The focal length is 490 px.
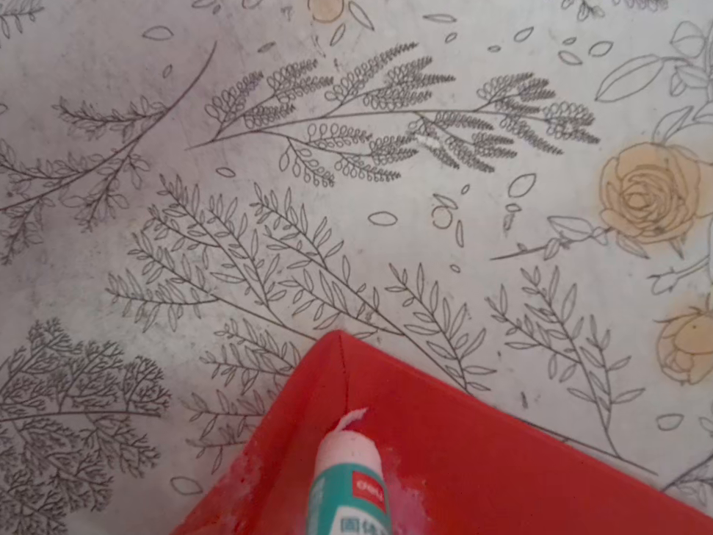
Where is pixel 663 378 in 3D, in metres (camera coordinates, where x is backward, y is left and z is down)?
(-0.130, -0.081, 0.028)

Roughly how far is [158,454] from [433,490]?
78 mm

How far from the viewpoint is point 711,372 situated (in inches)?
5.12

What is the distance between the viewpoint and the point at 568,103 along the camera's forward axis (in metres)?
0.140

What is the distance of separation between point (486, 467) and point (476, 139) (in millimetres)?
83

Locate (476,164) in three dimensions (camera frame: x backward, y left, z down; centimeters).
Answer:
(-13.9, -3.3, -2.6)

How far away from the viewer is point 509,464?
12.7 cm

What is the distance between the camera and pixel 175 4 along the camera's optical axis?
14.8 centimetres

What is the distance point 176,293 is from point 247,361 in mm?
28

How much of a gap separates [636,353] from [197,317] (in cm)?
12.0

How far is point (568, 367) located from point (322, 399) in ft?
0.217

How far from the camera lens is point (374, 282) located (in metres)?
0.136

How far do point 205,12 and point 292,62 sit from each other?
3.0cm

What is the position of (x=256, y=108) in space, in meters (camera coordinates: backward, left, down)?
(-0.143, 0.029, -0.042)

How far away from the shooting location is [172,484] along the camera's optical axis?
0.135m

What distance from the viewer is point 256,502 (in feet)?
0.425

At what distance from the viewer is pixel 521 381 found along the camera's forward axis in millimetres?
131

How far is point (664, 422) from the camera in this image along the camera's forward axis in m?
0.129
